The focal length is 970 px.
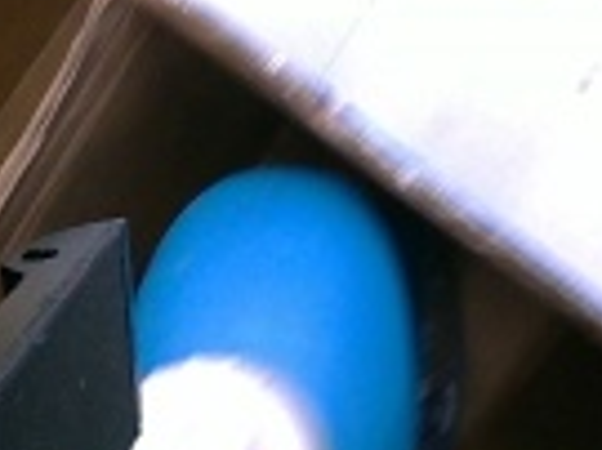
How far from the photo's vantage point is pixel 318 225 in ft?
0.642

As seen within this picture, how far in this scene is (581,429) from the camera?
30.4 centimetres

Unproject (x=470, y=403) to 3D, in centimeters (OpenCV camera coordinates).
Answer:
(5.6, 5.9, 31.2)

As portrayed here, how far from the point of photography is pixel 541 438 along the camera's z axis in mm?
307

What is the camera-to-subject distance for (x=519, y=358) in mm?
309

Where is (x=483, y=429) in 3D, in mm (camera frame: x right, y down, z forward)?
(60, 67, 311)

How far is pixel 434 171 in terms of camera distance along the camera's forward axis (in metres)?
0.319

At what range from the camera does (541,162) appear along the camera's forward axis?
12.29 inches

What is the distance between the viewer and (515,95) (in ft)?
1.034

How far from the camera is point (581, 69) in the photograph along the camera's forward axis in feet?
1.021
